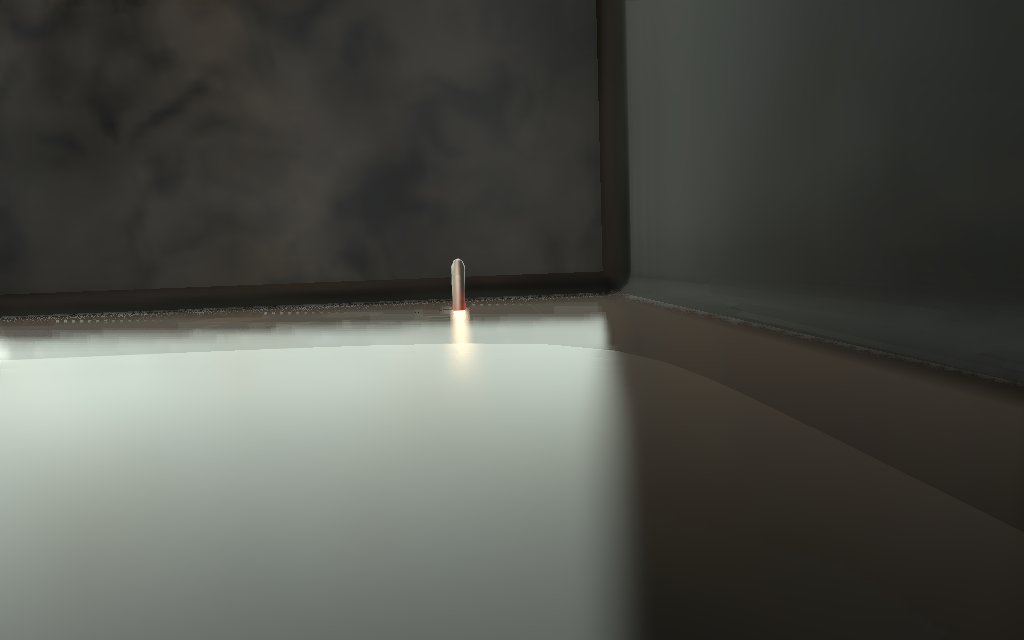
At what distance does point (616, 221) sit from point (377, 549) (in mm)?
196

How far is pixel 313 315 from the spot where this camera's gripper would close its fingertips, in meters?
0.049

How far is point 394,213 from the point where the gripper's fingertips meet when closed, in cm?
8.1

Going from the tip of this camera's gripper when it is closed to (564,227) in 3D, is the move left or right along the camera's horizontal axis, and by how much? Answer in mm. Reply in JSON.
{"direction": "right", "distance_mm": 30}

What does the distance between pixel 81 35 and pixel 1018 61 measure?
240 mm

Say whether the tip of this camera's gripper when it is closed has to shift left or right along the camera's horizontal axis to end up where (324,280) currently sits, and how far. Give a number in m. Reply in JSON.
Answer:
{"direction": "left", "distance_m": 0.049}

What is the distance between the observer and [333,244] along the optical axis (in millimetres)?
215

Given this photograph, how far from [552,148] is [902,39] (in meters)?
0.146

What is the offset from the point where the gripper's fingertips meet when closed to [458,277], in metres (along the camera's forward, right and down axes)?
(0.008, -0.001, -0.036)

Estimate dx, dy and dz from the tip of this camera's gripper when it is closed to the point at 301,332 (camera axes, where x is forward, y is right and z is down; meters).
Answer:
(-0.034, -0.030, -0.022)

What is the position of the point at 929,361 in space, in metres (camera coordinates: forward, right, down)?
(0.068, 0.043, 0.004)

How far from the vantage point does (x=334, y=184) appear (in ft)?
0.699

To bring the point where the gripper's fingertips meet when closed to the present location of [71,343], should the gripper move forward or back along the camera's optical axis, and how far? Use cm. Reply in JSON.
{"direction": "back", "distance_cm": 3.8}

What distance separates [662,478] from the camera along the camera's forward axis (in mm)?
39

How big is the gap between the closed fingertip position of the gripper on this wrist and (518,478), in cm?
12.8

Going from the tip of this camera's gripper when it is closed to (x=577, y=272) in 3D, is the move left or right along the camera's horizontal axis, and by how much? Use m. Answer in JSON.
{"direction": "right", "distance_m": 0.035}

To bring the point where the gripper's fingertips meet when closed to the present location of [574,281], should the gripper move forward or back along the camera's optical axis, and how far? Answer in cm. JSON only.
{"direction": "forward", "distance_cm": 5.3}

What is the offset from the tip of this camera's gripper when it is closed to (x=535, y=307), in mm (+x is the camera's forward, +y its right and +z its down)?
(10, 19, -28)

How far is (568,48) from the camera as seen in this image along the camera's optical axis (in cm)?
21.3

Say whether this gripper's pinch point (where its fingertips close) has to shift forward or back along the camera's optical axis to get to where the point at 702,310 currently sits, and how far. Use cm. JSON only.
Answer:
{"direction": "back", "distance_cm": 3.1}
